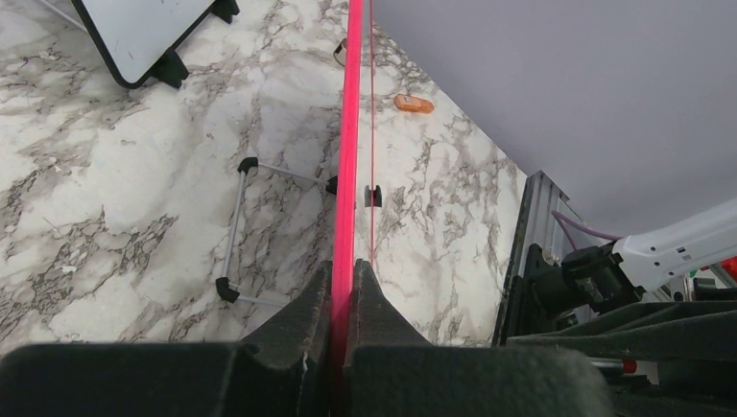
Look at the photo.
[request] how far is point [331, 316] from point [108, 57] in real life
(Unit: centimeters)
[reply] 36.4 centimeters.
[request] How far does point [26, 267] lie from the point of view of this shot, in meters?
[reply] 0.286 meters.
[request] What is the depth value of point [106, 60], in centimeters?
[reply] 35.0 centimeters.
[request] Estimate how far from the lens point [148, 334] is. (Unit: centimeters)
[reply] 31.0 centimeters.
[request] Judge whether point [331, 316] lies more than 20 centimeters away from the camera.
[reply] No.
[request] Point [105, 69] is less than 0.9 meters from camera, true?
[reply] Yes.
